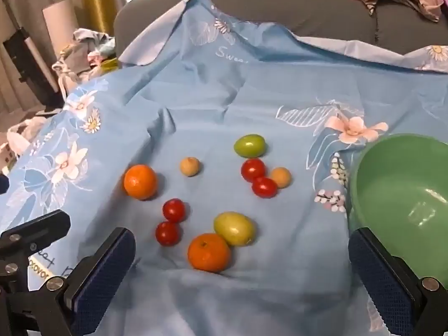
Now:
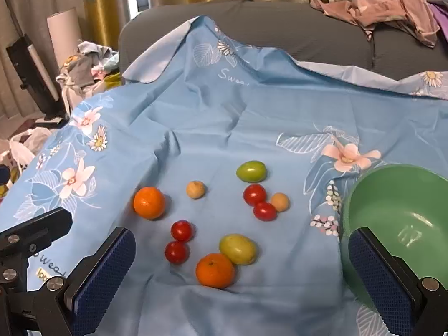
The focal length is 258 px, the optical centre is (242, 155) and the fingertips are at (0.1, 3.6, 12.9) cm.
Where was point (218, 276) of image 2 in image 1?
[211, 258]
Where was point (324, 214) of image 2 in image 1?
[329, 188]
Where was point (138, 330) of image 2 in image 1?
[125, 320]
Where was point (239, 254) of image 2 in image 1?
[236, 234]
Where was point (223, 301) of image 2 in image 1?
[218, 287]
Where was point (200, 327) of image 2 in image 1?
[192, 317]
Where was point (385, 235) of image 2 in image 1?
[395, 216]
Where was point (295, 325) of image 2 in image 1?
[299, 316]
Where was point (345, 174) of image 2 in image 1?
[351, 146]
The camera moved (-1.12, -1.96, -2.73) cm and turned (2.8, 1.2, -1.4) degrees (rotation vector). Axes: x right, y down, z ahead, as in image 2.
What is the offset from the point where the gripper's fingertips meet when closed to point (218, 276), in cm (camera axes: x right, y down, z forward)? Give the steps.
Match in image 1: (211, 258)
Lens distortion: noticeable, but triangulation still works here
With the camera's turn undone = (211, 258) rotated by (-2.8, -1.2, 1.4) degrees = (202, 272)
Shift in x = 202 - 218 = -16 px
Pixels from centre = 202 - 242 = -40 px
Depth = (focal length · move right - pixels from centre · move ahead) / shift = (258 · (-1.12) - (-40) · (-2.73)) / (-16) = (-288.96 - 109.2) / (-16) = -398.16 / (-16) = 24.9 cm
Right of the camera ≈ -2.6 cm
Down from the camera ≈ 12.7 cm
Offset = (right, down, depth) - fingertips = (-2.6, 12.7, 24.9) - (0.1, 3.6, 12.9) = (-2.7, 9.1, 12.0) cm
Would closing now pinch that exact spot? no
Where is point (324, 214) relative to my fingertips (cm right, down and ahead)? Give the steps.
Match in image 1: (329, 188)
Lens distortion: too large to triangulate
Depth ≈ 30.4 cm
Right of the camera ≈ 10.2 cm
Down from the camera ≈ 7.4 cm
Offset = (right, down, depth) - fingertips = (10.2, 7.4, 30.4) - (0.1, 3.6, 12.9) = (10.1, 3.8, 17.5) cm
Would closing now pinch that exact spot? no
